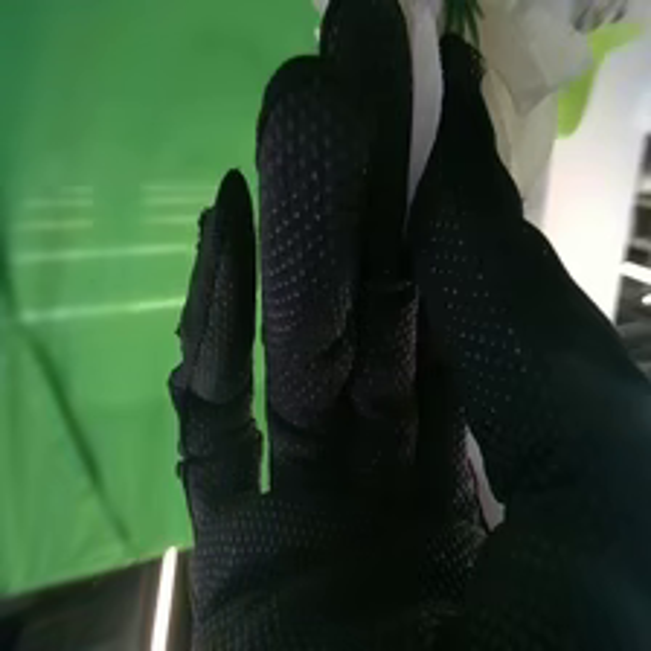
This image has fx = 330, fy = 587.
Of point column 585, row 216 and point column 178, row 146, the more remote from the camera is point column 585, row 216.
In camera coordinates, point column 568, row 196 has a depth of 2.35 meters.
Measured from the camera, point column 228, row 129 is 1.07 meters away.
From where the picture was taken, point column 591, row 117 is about 2.24 meters away.
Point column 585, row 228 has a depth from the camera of 2.44 meters.
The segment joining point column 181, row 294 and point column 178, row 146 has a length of 0.28 meters.
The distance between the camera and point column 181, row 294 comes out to 1.14 meters.
